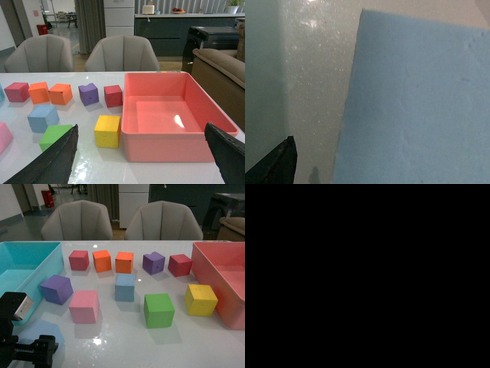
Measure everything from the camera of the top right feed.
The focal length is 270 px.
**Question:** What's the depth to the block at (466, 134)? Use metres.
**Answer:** 0.064

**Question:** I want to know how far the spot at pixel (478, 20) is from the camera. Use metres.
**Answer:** 0.136

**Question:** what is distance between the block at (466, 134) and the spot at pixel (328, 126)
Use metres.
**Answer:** 0.074

